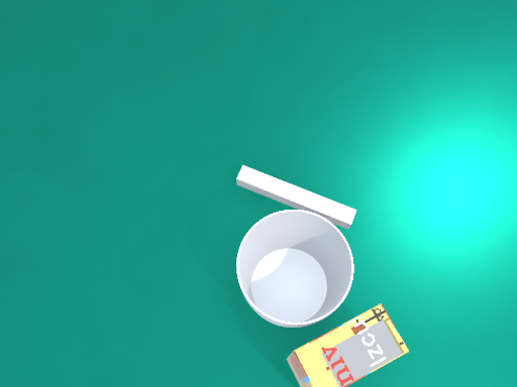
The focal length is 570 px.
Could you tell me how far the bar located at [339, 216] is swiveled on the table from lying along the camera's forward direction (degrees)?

around 68 deg

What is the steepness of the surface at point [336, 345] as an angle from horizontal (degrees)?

around 0 deg

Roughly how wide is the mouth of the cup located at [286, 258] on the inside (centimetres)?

around 8 cm

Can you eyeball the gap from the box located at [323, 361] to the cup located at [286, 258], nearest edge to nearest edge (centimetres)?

around 1 cm

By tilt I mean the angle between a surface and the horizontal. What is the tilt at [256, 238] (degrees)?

around 85 deg

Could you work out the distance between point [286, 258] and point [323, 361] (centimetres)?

around 12 cm

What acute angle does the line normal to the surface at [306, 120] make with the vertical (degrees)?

around 0 deg

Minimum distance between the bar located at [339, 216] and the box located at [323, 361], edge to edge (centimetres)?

around 7 cm

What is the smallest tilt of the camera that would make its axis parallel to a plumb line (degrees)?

around 20 deg

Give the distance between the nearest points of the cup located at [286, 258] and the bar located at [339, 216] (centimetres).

around 3 cm

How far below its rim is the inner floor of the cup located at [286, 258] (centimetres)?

around 7 cm

